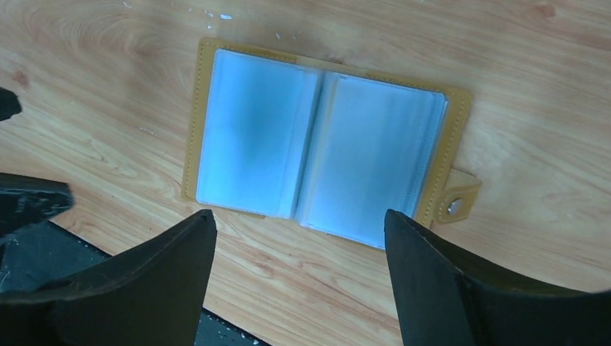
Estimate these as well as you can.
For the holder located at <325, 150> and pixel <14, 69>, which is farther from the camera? pixel <14, 69>
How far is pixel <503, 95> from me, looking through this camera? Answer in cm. approx. 18.7 cm
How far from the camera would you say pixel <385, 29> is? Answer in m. approx. 0.199 m
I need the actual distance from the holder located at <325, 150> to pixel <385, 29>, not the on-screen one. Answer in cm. approx. 7.5 cm
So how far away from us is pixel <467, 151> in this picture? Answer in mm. approx. 198 mm
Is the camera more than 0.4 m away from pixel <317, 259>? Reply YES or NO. NO
